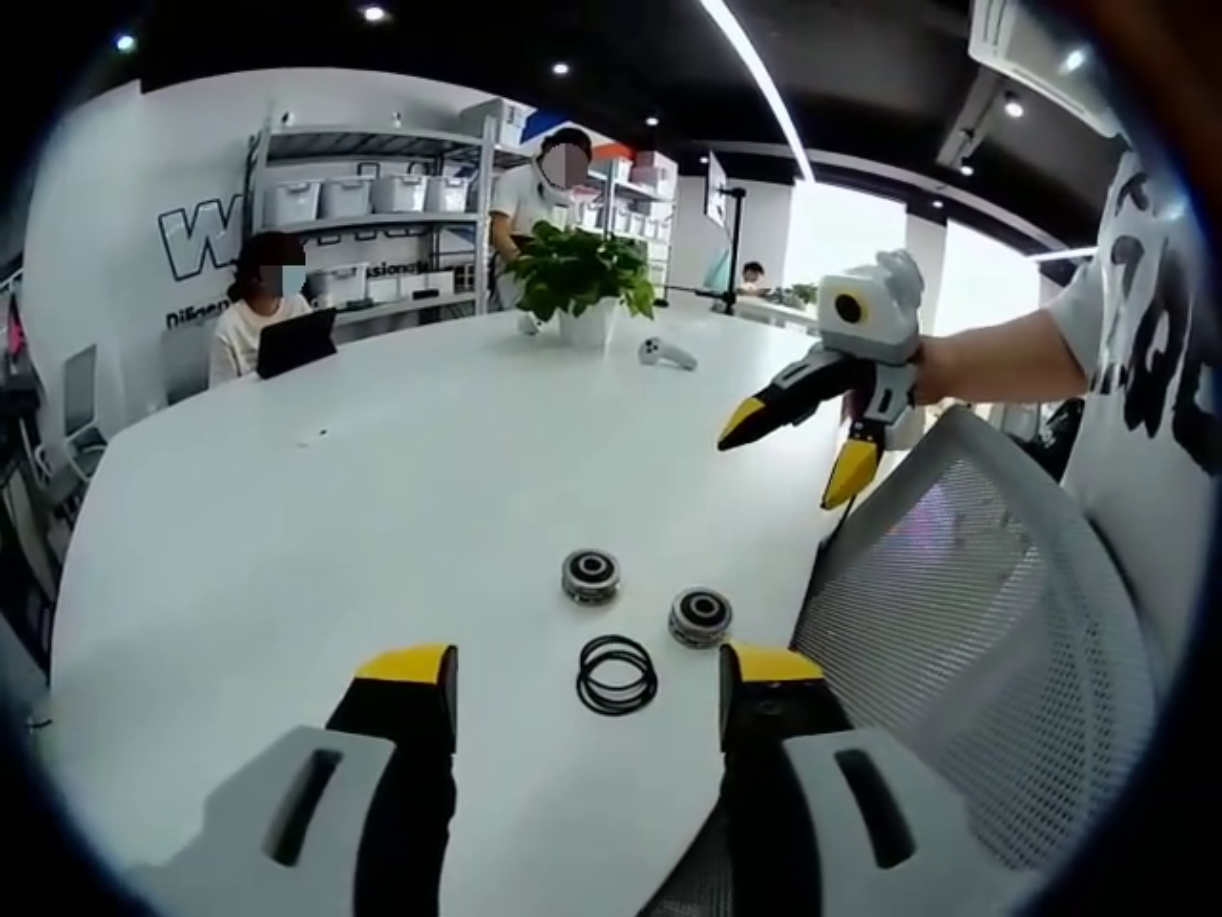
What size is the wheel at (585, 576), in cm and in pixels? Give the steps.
True size: about 4.0 cm
Edge pixels: (562, 576), (619, 576)
Size in pixels = 619 - 562 = 57 px
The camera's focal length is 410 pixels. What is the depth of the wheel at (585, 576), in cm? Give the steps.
Depth = focal length * true size / size in pixels = 410 * 4.0 / 57 = 28.8 cm
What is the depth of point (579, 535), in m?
0.34
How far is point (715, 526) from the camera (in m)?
0.36
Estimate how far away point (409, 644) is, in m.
0.22
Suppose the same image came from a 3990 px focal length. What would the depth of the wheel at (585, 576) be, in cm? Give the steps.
Depth = focal length * true size / size in pixels = 3990 * 4.0 / 57 = 280.0 cm
